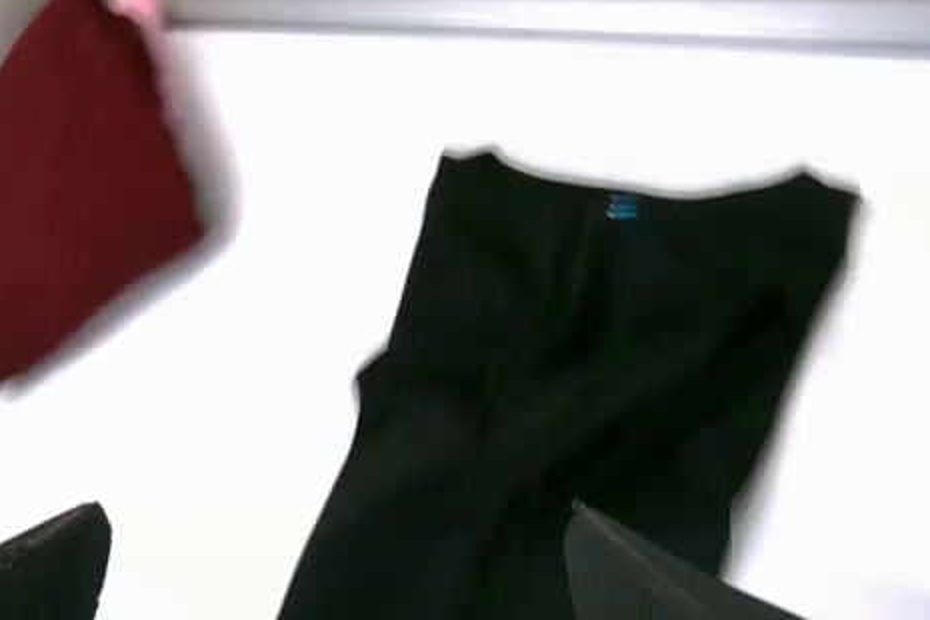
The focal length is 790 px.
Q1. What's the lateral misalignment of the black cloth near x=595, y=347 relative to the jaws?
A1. right by 0.120 metres

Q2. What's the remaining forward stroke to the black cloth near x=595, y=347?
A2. 0.203 metres

